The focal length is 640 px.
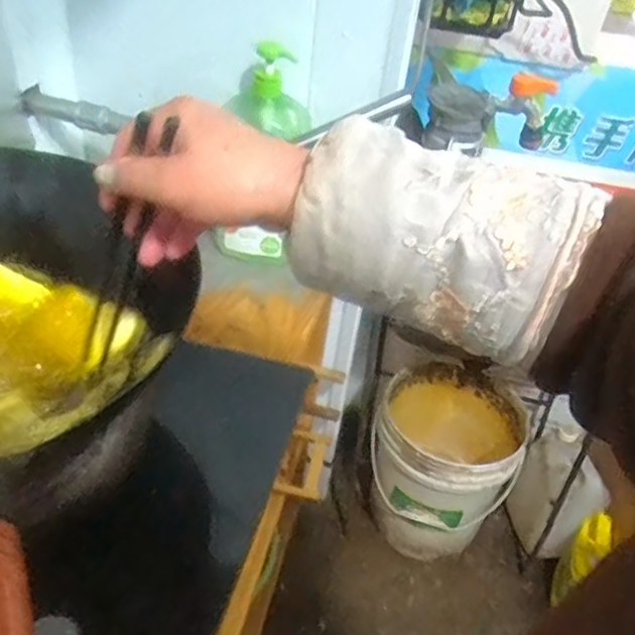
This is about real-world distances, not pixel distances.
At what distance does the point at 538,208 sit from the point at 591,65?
90.7 cm

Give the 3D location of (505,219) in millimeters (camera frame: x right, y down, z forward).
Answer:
(93, -49, 318)

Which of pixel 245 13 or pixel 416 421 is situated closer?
pixel 245 13

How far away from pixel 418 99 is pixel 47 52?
1.603ft

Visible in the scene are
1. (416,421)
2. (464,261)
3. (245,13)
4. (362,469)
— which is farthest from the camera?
(416,421)

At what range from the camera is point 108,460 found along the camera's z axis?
523 millimetres

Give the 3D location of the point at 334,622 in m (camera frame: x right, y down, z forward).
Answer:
(0.035, 0.634, 1.335)

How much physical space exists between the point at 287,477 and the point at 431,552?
634 mm

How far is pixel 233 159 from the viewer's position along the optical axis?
34.4cm

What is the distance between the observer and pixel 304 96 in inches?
32.48

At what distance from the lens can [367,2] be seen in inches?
29.39

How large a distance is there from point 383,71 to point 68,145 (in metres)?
0.451

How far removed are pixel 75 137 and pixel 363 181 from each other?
70.4cm

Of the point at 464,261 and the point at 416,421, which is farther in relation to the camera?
the point at 416,421

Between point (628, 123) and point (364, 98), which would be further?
point (628, 123)

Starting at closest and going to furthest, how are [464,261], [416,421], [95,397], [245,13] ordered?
[464,261], [95,397], [245,13], [416,421]

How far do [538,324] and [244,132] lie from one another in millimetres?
190

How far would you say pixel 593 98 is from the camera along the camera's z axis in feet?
3.737

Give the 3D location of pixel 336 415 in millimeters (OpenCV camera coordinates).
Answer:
(33, 174, 1136)

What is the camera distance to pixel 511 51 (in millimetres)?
1143

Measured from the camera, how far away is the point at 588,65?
1.071 meters

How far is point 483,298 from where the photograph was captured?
0.331 metres

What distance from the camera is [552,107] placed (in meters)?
1.169
